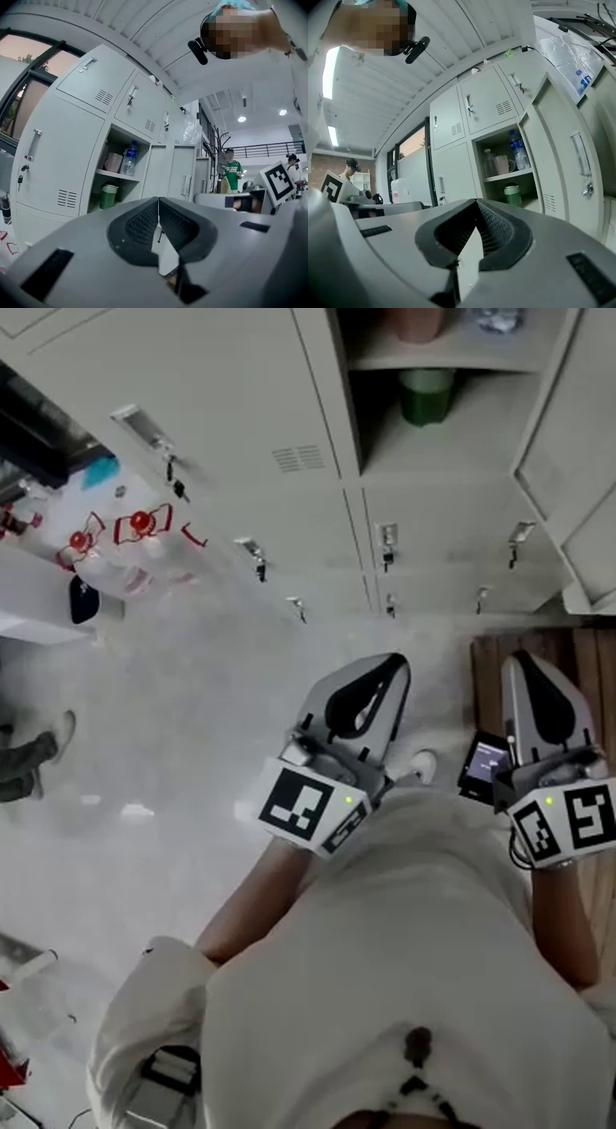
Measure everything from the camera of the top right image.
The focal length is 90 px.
### What's the spatial distance between the shelf at pixel (x=508, y=176) and the spot at (x=465, y=132)? Reply in plain English.
The distance separating the shelf at pixel (x=508, y=176) and the spot at (x=465, y=132) is roughly 0.32 m.

### Could you work out the distance between the spot at (x=552, y=124) and the spot at (x=412, y=89)? Reply in plain English.
The segment joining the spot at (x=552, y=124) and the spot at (x=412, y=89) has a length of 2.14 m.

### distance from camera to the spot at (x=412, y=89)? Reply in plain English.
From the viewpoint of this photo, the spot at (x=412, y=89) is 1.54 m away.

### Estimate the distance from the camera to the spot at (x=422, y=165). Reply in plain English.
The distance from the camera to the spot at (x=422, y=165) comes out to 1.93 m.

### What's the range from the camera to the shelf at pixel (x=508, y=176)? Reply in plain English.
Looking through the camera, the shelf at pixel (x=508, y=176) is about 0.42 m away.

### Tell me if the spot at (x=400, y=167) is beyond 1.9 m from the camera. (yes/no)
yes

